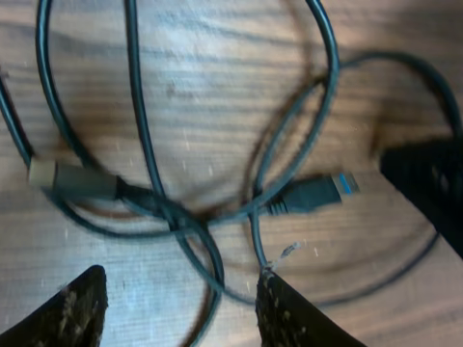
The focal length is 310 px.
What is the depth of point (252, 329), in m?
0.178
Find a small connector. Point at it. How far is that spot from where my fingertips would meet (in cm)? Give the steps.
Where the fingertips would meet: at (183, 285), depth ≈ 9.5 cm
Small connector: at (313, 193), depth ≈ 15.4 cm
Forward = object depth - fingertip depth = 15.4 - 9.5 = 5.9 cm
Right of the fingertips ≈ 6.4 cm
Down from the fingertips ≈ -2.4 cm
Straight-line distance = √(forward² + right² + down²) = √(5.9² + 6.4² + (-2.4)²) = 9.0 cm
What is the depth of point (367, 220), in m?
0.176
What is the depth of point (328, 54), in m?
0.146
